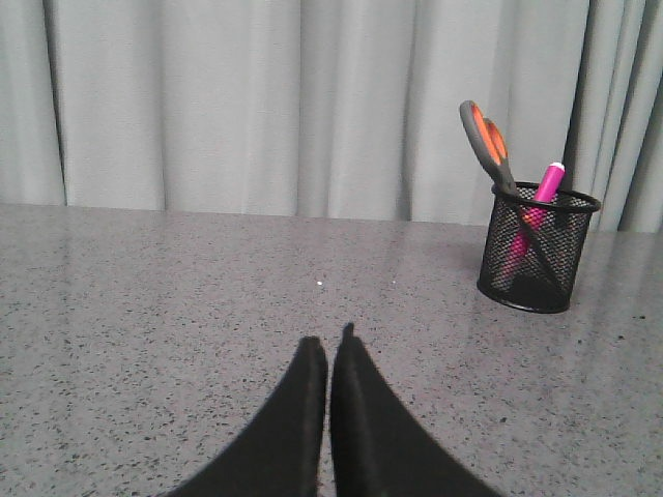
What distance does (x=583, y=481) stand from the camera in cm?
25.7

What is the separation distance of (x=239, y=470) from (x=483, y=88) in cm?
62.4

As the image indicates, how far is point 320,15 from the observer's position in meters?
0.584

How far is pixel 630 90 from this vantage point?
2.318 ft

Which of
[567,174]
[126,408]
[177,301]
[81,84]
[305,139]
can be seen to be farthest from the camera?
[567,174]

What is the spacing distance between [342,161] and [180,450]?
0.431 m

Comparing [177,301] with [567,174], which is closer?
[177,301]

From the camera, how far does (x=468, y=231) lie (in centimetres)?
65.8

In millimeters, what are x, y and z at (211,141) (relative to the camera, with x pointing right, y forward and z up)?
(-142, 604, 102)

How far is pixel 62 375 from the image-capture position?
299mm

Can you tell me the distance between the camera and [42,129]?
0.544 meters

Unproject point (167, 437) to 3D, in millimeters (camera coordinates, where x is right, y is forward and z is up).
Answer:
(-83, 258, -105)

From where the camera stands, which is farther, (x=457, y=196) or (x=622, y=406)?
(x=457, y=196)

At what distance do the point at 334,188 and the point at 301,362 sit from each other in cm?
55.1

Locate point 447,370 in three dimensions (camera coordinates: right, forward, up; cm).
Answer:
(7.6, 34.1, -9.5)

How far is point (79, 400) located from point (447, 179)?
505mm

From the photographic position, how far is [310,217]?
0.643 meters

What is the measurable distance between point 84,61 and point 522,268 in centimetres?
47.2

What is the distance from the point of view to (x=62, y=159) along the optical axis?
1.858 feet

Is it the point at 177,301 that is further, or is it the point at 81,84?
the point at 81,84

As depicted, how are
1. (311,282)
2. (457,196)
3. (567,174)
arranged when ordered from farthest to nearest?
(567,174), (457,196), (311,282)

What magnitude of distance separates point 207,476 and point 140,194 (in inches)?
22.62

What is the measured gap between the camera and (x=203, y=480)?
0.204 ft
